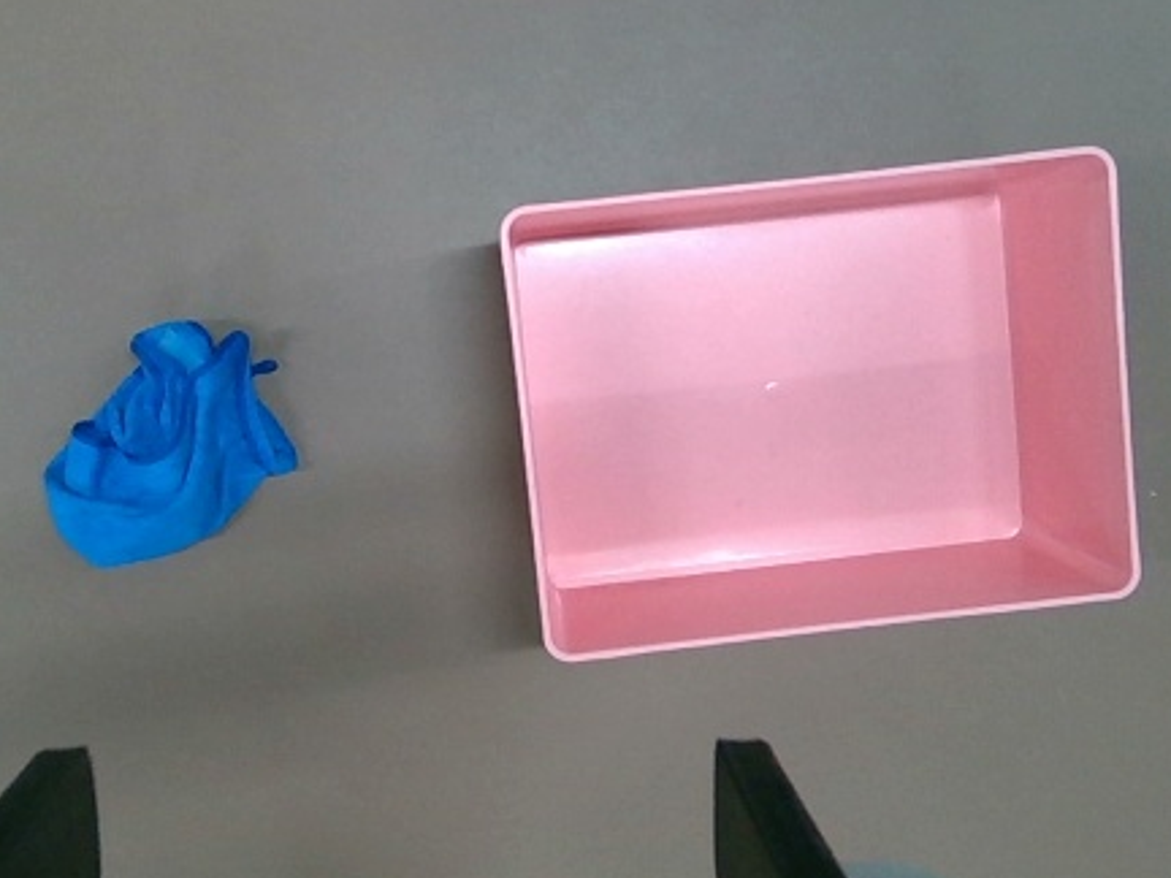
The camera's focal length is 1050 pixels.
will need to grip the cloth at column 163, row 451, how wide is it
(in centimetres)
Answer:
About 10.5 cm across.
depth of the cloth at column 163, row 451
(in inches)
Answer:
It's 24.5 in away.
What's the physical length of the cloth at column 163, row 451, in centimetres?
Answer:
Around 16.1 cm long.
